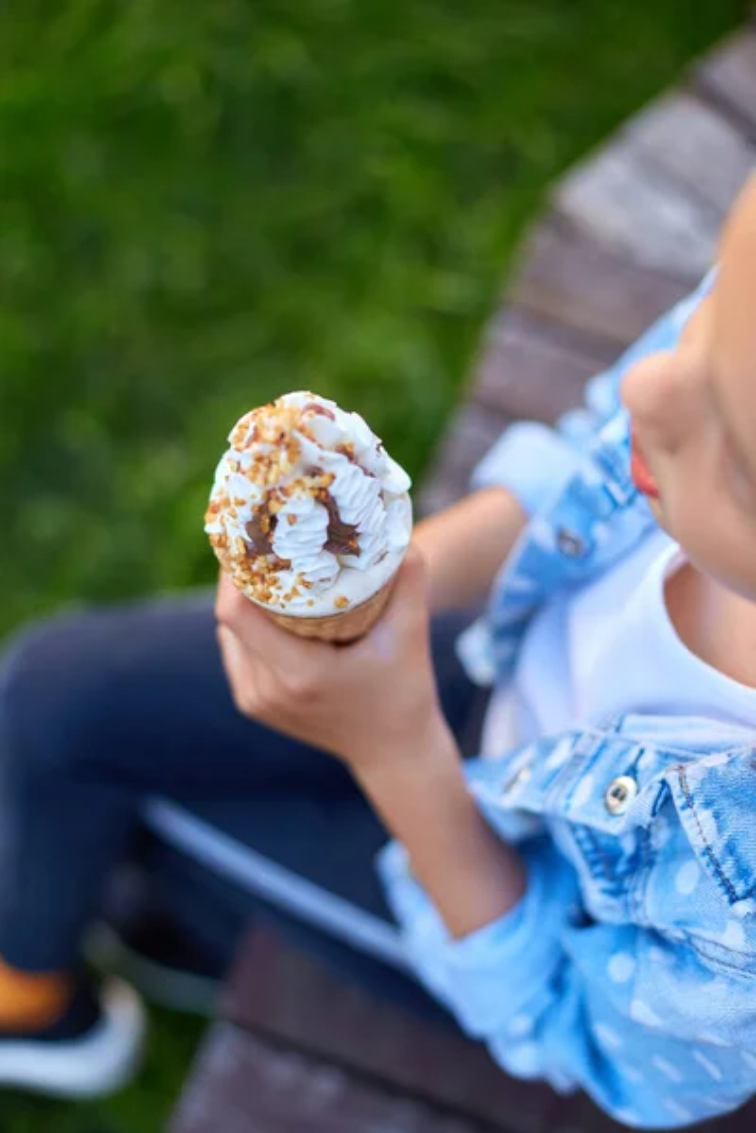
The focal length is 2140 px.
Estimate the camera's range to the ice cream cone at pixel (310, 516). Report lengths in centimetres. Roughly is fine.
Answer:
About 65 centimeters.
For this image, determine the depth of the waffle cone at pixel (339, 622). Report lengths in centimetres. Roughly is fine.
Answer:
It's 71 centimeters away.
how much further is the spot at pixel (273, 958) than the spot at pixel (601, 465) from the cam
Report lengths in centimetres. Roughly is fine.
Answer:
20 centimeters behind.
How far into the scene is the spot at pixel (477, 837), counting from the camera, in centimetres? Roughly is fine.
Answer:
Estimated at 79 centimeters.
What's the camera's distance to the spot at pixel (458, 576), in centimetres? Roughly is fine.
Answer:
Approximately 90 centimeters.
